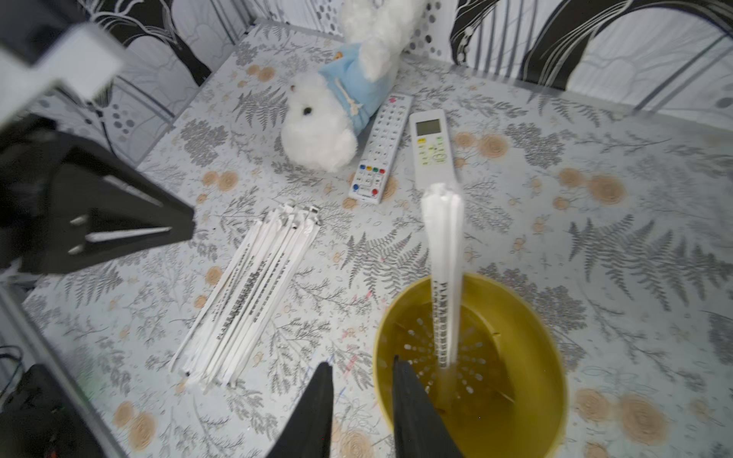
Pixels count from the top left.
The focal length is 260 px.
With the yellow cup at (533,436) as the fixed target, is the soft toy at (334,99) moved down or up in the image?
down

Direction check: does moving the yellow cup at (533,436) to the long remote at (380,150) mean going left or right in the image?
left

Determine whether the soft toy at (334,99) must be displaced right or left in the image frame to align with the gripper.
right

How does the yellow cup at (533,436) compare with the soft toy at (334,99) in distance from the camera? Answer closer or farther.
closer

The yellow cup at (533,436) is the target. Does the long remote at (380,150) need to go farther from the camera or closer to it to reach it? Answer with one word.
closer

